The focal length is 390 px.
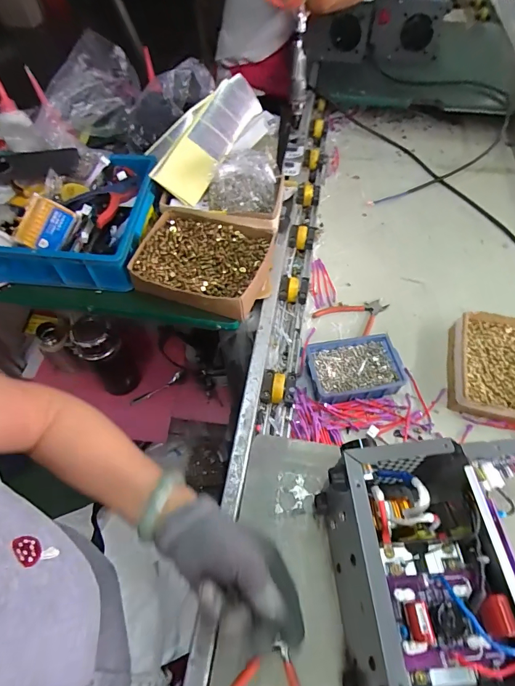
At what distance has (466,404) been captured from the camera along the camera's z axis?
60.2 cm

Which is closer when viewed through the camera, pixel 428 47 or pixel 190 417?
pixel 190 417

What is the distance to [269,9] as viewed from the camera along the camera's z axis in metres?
1.143

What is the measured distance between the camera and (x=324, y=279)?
31.99 inches

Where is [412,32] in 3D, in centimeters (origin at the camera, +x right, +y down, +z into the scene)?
(43.3, -86.9, 108.7)

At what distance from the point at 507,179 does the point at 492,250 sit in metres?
0.322

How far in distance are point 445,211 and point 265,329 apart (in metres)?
0.571

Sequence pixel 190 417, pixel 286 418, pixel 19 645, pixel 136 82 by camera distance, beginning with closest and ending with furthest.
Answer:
pixel 19 645 → pixel 286 418 → pixel 136 82 → pixel 190 417

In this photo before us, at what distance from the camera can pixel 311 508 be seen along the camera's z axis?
1.589 feet

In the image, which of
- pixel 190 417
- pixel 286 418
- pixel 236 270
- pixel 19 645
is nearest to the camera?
pixel 19 645

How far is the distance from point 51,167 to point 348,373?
2.134 feet

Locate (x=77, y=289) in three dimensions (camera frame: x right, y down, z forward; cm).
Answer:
(-31.2, -9.2, 67.3)

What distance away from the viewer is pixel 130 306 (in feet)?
2.127

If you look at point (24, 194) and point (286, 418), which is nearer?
point (286, 418)

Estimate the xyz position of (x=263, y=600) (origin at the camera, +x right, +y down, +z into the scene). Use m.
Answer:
(0.005, 0.217, 0.328)

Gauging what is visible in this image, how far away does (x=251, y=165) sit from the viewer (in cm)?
72.2

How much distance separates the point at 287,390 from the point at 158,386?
19.84 inches

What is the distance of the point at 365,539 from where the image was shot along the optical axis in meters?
0.343

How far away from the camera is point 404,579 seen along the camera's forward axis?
34.0 cm

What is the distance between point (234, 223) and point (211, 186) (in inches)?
3.86

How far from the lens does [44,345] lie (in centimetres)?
91.7

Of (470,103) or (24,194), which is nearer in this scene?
(24,194)

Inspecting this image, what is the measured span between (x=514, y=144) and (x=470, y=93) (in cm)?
17.8
